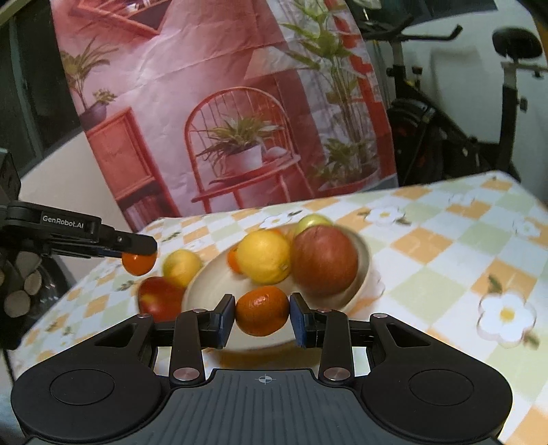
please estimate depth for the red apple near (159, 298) 0.241 meters
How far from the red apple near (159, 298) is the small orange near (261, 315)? 0.155 meters
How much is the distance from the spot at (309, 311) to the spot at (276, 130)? 0.946 meters
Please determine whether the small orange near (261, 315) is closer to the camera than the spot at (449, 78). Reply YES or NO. YES
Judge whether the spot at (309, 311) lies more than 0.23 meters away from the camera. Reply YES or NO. NO
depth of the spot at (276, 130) 0.934 meters
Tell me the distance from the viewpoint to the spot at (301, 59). 0.841 meters
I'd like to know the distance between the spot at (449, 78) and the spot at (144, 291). 1.494 meters
